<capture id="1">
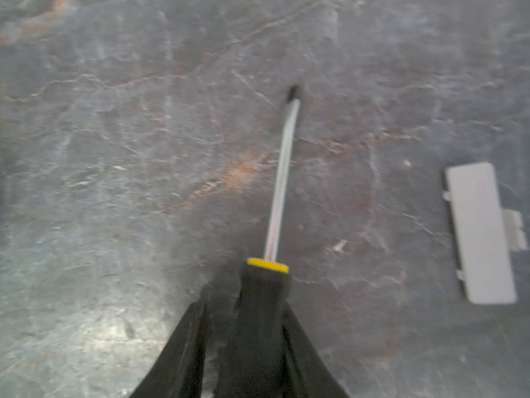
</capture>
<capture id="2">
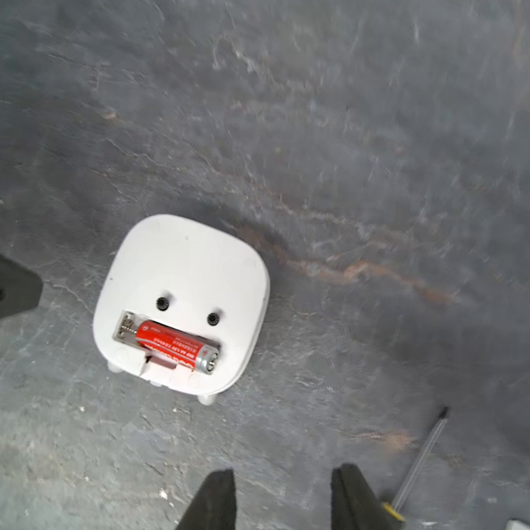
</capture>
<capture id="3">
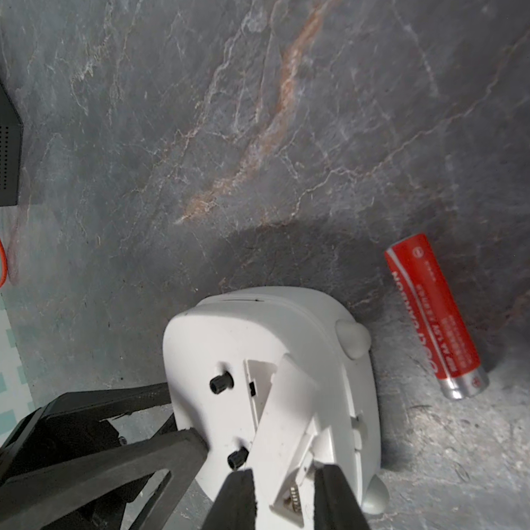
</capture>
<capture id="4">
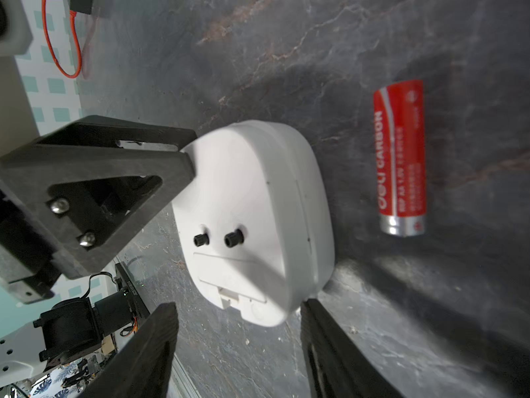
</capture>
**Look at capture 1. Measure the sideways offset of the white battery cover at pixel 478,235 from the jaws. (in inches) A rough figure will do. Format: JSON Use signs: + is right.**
{"right_in": 4}

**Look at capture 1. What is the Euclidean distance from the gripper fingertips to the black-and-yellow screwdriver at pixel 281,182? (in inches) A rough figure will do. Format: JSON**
{"result_in": 2}

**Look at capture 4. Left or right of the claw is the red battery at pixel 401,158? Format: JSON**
{"result": "right"}

